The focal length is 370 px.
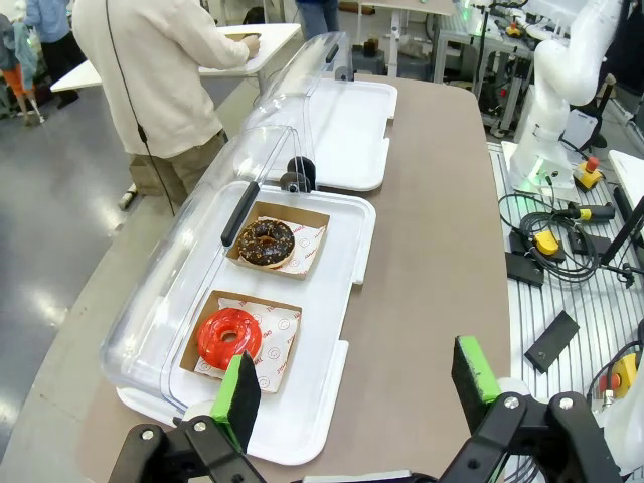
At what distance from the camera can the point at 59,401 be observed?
114.0 cm

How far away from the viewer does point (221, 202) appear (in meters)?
0.414

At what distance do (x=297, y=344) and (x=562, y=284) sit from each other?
639 millimetres

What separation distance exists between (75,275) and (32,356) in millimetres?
490

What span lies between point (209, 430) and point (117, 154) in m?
2.670

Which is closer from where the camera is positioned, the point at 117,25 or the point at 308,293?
the point at 308,293

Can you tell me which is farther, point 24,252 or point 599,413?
point 24,252

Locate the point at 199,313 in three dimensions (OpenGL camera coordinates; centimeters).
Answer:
(-17.2, -9.4, -49.1)

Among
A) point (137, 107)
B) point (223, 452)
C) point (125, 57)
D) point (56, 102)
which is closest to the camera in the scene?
point (223, 452)

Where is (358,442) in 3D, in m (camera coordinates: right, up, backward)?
(0.046, -0.244, -0.410)

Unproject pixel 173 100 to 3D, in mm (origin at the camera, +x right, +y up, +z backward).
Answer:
(-386, 383, -846)

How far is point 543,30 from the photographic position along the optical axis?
200.0 centimetres

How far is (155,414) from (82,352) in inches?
48.32

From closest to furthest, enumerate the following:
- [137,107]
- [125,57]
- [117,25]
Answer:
[117,25] < [125,57] < [137,107]

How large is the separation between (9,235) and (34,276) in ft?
1.822

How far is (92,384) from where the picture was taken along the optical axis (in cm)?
119.8

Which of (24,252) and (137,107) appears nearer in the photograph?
(137,107)

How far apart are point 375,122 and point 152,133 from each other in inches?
23.53

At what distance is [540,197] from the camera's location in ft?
2.919

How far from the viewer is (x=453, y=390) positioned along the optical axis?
0.447 m

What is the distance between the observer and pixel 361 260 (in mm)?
554

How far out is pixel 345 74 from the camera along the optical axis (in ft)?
3.067

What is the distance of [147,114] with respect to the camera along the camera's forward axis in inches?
33.32
